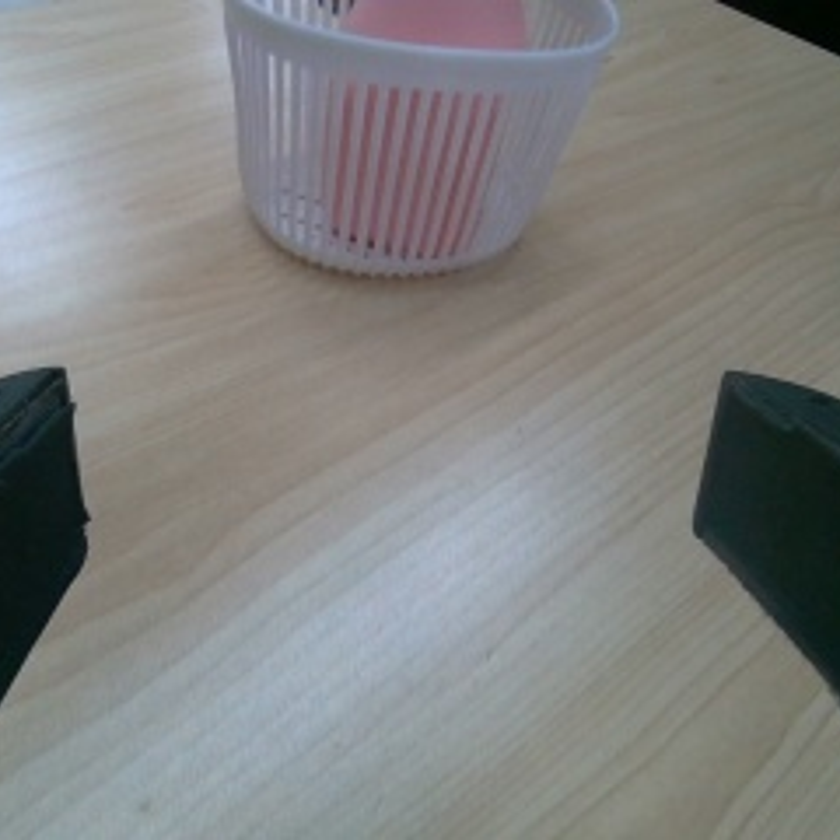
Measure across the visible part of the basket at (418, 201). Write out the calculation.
Actual size ≈ 12.3 cm
Edge pixels: (239, 138), (568, 138)
Size in pixels = 568 - 239 = 329 px
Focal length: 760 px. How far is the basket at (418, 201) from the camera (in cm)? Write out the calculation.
Depth = focal length * actual size / size in pixels = 760 * 12.3 / 329 = 28.4 cm
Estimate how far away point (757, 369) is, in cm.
29.5
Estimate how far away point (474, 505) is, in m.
0.24
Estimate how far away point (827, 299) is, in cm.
32.8
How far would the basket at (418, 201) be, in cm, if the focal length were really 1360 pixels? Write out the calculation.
Depth = focal length * actual size / size in pixels = 1360 * 12.3 / 329 = 50.8 cm
